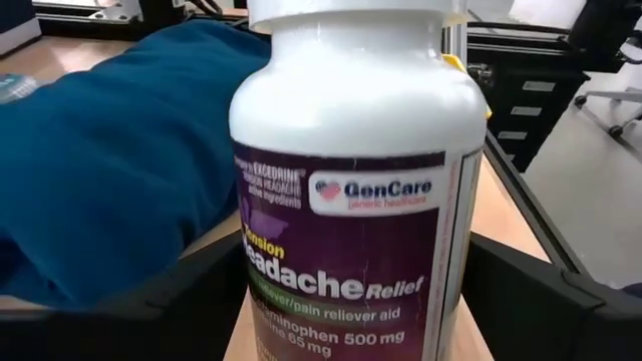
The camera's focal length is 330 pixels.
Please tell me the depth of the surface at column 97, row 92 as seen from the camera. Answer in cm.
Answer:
16.7 cm
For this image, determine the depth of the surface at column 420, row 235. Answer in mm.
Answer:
68 mm
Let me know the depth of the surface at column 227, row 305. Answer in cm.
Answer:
8.5 cm
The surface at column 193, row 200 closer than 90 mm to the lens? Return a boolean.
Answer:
False
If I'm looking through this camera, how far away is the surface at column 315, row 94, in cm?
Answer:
6.2 cm
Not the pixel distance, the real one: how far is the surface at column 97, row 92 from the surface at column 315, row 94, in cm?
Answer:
15.9 cm
